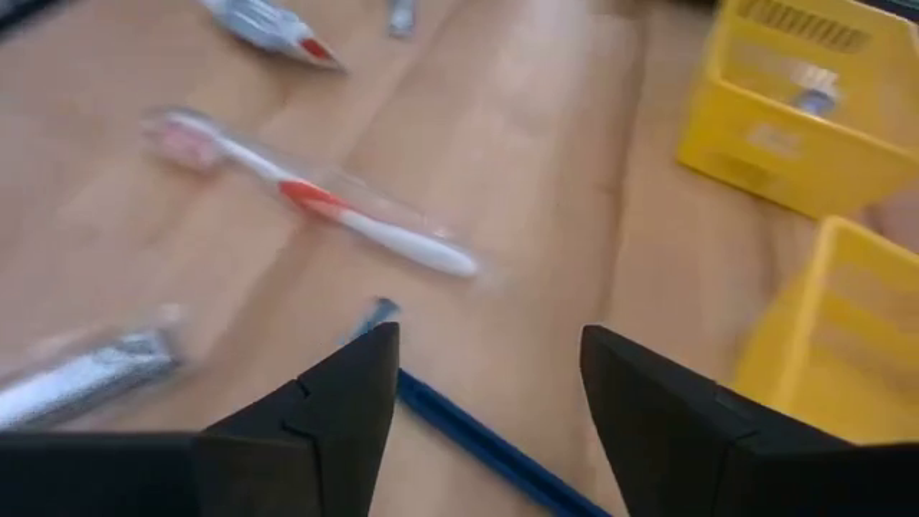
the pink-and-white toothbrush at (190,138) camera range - 21.7 centimetres
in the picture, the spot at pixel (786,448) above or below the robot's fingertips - below
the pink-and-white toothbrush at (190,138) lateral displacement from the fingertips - 13.5 centimetres to the left
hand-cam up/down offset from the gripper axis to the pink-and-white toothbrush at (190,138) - 3.3 centimetres up
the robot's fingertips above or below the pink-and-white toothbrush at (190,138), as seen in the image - below
